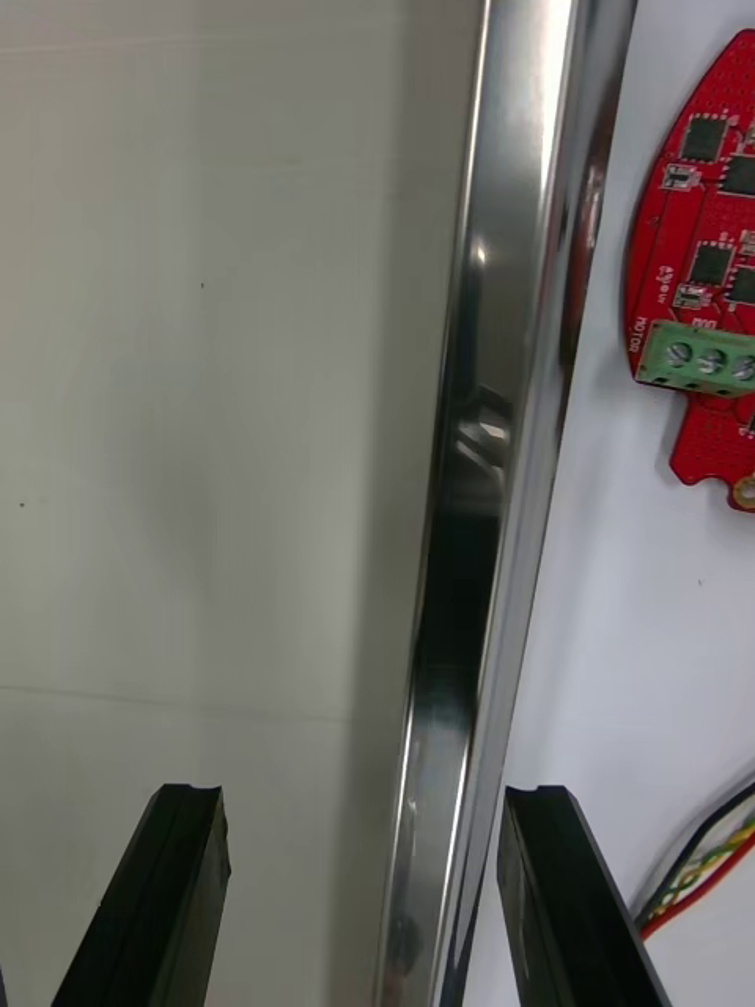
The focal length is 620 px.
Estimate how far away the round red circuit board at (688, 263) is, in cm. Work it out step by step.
Physical span ≈ 6.3 cm
Edges: (688, 96), (688, 485)
Span in pixels = 485 - 96 = 389 px
Depth = focal length * physical span / span in pixels = 620 * 6.3 / 389 = 10.0 cm
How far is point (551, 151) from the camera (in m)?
0.07
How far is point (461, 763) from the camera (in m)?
0.10
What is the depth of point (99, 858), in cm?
16.0
